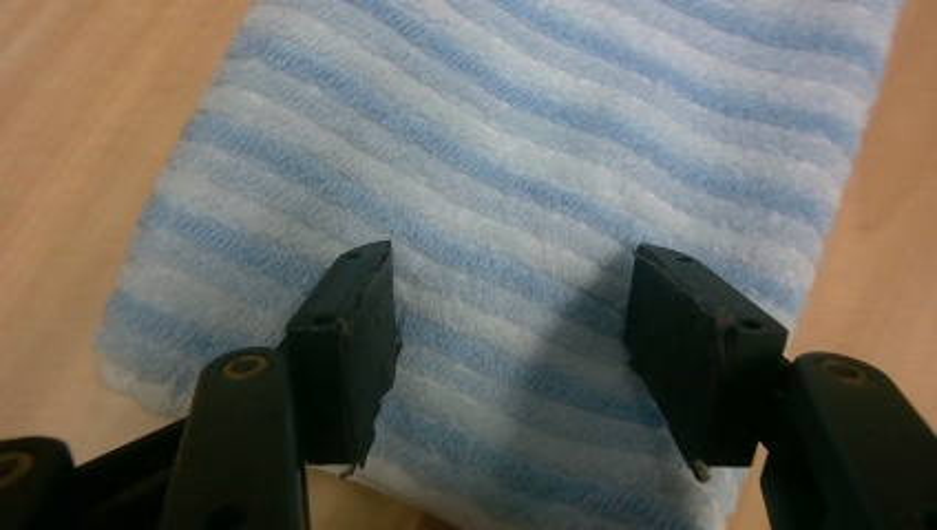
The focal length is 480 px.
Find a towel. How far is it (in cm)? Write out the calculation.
Location: (524, 135)
Edge pixels: (203, 98), (800, 305)
Size in the image = sqrt((800 - 203)**2 + (305 - 98)**2) = 632 px
Real size ~ 14.0 cm
Distance from the camera = focal length * real size / size in the image = 480 * 14.0 / 632 = 10.6 cm
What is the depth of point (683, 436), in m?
0.081
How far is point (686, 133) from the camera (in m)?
0.115
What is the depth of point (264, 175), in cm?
9.8
